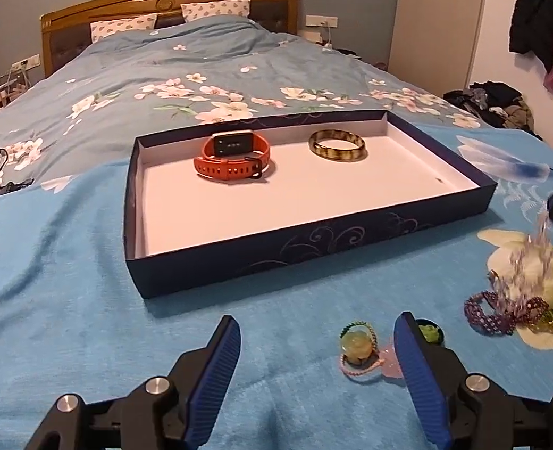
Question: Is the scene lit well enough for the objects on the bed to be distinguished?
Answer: Yes, the scene is lit well enough for the objects on the bed to be distinguished.

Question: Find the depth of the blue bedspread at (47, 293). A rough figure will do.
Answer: 7 in

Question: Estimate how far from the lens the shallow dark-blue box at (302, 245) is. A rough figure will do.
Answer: 8 in

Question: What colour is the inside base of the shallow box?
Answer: The inside base of the box is a pale pinkish white.

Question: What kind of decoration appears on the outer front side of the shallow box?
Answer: Swirling, scroll-like lines

